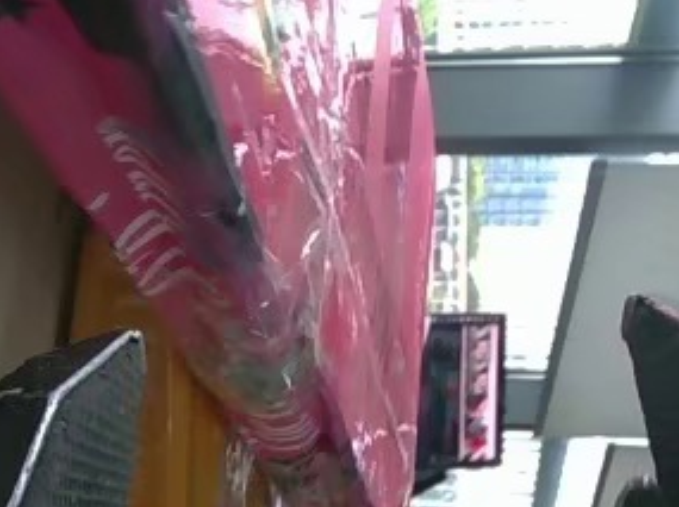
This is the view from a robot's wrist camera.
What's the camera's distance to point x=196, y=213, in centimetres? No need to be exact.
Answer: It's about 12cm away.
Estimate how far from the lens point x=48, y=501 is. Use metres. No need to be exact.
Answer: It's 0.07m away.
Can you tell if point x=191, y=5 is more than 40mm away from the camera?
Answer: yes
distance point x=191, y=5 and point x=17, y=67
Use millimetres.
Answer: My estimate is 19mm.
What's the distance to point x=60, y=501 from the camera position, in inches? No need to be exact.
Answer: About 3in from the camera.
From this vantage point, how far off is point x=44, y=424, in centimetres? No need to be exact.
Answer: Close to 7cm.
